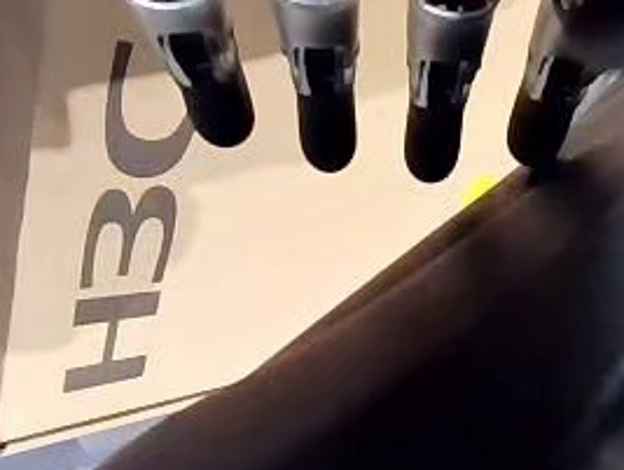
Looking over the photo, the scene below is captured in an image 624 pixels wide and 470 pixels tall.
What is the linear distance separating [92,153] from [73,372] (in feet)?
0.296

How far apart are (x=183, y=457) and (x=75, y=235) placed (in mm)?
188

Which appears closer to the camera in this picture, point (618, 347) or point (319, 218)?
point (618, 347)

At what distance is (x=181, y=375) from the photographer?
30.8 centimetres

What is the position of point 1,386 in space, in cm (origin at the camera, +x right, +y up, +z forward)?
(-11.8, -5.9, 28.6)

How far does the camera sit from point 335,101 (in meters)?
0.149

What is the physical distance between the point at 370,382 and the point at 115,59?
172 mm

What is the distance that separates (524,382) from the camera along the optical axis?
0.088 meters

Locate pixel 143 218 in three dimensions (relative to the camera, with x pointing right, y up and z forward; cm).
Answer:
(-5.9, 0.5, 26.7)

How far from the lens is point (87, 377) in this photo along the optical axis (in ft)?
0.955

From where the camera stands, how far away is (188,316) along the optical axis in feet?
0.964

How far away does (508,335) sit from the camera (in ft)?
0.316

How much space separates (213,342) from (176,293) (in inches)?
1.27

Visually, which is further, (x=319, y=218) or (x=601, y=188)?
(x=319, y=218)

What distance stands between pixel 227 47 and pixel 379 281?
0.050m

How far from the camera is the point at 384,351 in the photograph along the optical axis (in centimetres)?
9.8

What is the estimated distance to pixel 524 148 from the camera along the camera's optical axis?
147mm

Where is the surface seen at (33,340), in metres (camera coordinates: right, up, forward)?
(-0.102, -0.040, 0.278)

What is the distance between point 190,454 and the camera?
0.089 m

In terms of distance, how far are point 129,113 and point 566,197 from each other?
0.161 m

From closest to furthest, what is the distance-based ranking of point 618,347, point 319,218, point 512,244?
point 618,347, point 512,244, point 319,218

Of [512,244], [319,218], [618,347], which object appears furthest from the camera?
[319,218]
